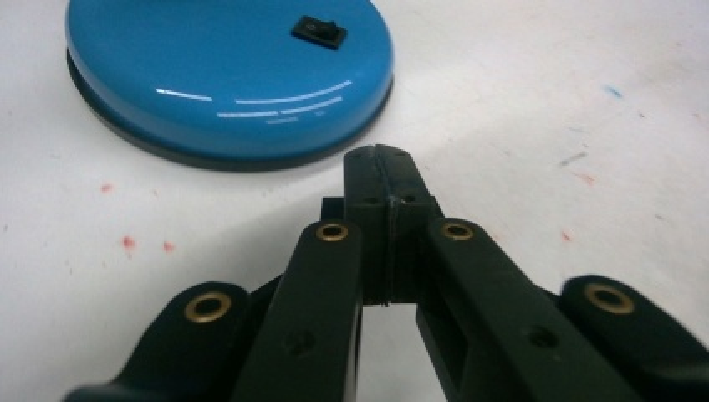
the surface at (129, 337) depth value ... 0.10 m
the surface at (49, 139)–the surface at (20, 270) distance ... 0.05 m
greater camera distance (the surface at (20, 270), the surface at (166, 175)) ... The surface at (166, 175)
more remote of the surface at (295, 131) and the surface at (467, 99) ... The surface at (467, 99)
